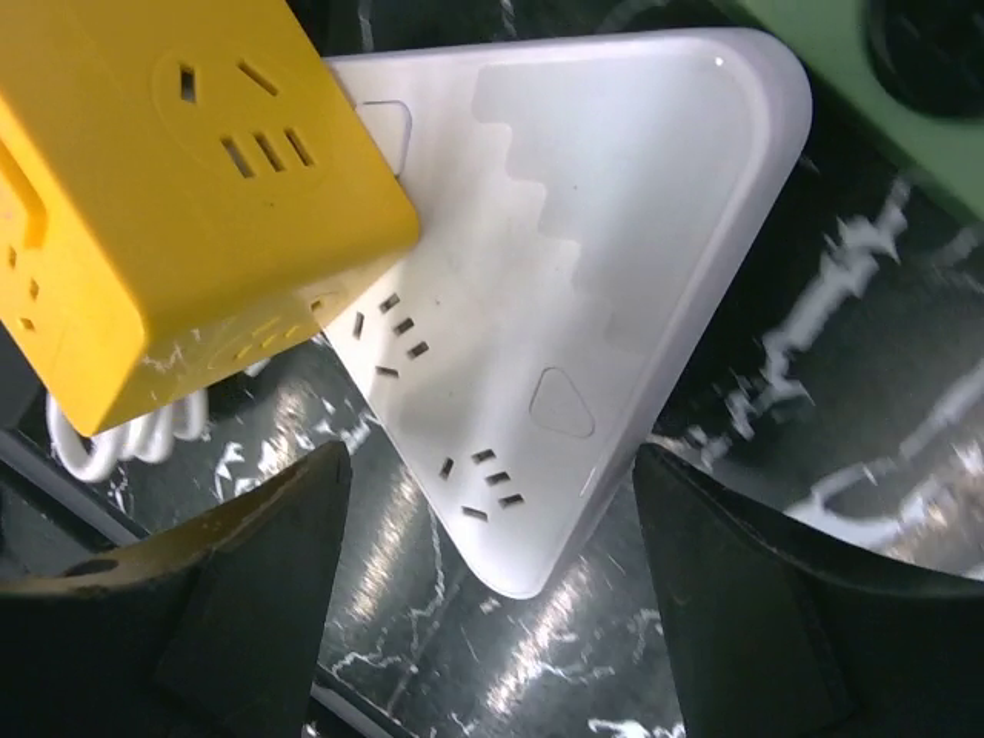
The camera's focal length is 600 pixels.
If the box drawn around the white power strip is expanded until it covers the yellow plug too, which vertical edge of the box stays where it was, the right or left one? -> right
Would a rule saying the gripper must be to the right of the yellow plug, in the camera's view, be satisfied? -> yes
